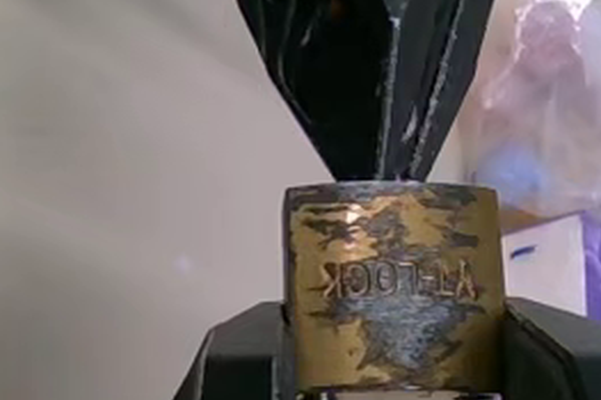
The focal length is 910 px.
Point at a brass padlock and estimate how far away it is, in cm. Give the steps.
Position in the image: (391, 273)
Edges: (286, 289), (501, 289)
Size in pixels = 501 - 286 = 215 px
Actual size ≈ 2.3 cm
Depth = focal length · actual size / size in pixels = 910 · 2.3 / 215 = 9.7 cm
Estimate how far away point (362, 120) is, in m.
0.106
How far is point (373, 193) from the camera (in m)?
0.099
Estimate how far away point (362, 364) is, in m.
0.093
